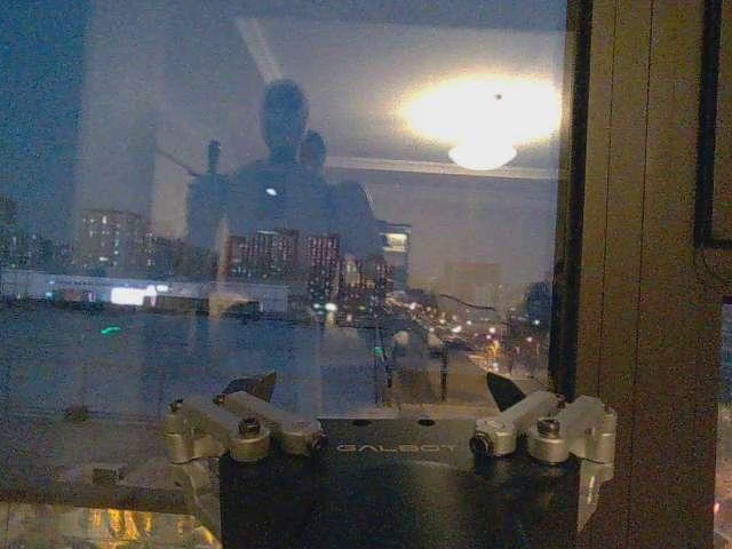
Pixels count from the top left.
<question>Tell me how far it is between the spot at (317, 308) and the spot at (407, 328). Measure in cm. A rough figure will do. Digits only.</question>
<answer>7</answer>
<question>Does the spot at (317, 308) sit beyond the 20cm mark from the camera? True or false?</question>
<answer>true</answer>
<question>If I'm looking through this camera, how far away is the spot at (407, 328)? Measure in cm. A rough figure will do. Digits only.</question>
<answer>34</answer>
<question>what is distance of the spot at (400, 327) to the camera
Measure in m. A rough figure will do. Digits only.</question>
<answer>0.34</answer>
